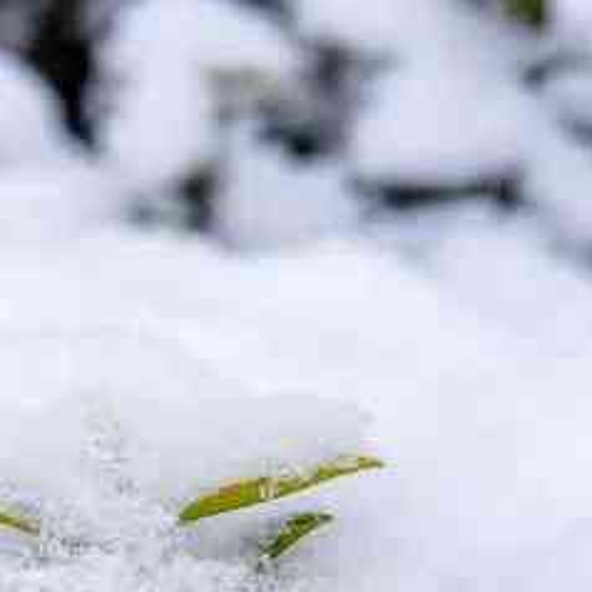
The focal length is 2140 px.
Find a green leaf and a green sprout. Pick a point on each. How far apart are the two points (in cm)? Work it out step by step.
Green leaf: at (272, 488), depth ≈ 32.5 cm
Green sprout: at (187, 516), depth ≈ 32.5 cm
Gap across the image ≈ 1.3 cm
Depth gap = 32.5 - 32.5 = 0.0 cm
Straight-line distance = √(gap across the image² + depth gap²) = √(1.3² + 0.0²) = 1.3 cm
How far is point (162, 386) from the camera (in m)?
0.349
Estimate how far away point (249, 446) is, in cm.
33.3
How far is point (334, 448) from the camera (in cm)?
33.3
